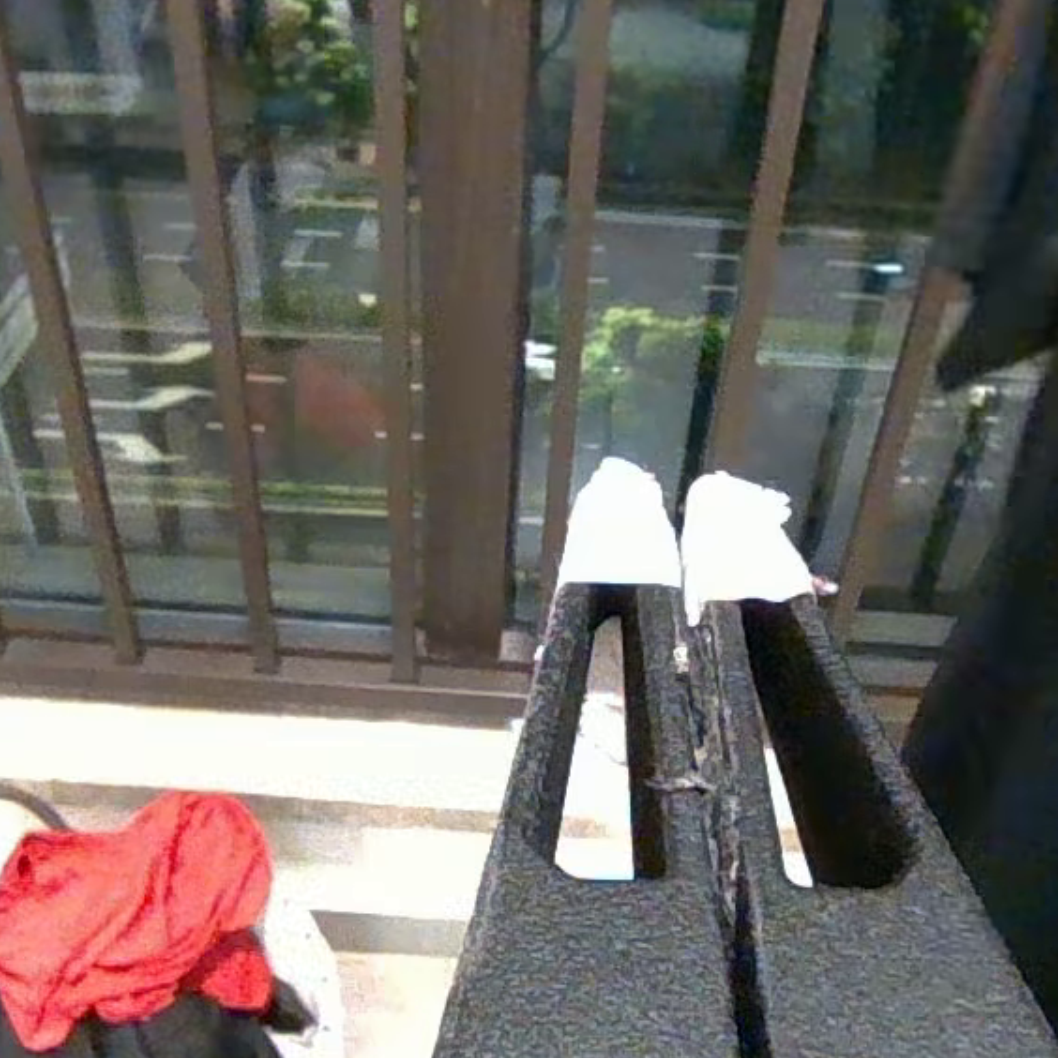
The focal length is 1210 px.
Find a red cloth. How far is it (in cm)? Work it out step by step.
Pixel: (126, 905)
Endpoints: (110, 831), (145, 1019)
Apparent size = √((145 - 110)² + (1019 - 831)²) = 191 px
Real size ≈ 14.0 cm
Distance = focal length × real size / apparent size = 1210 × 14.0 / 191 = 88.7 cm
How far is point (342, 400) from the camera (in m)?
1.001
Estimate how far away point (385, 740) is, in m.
1.148
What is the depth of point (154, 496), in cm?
107.9
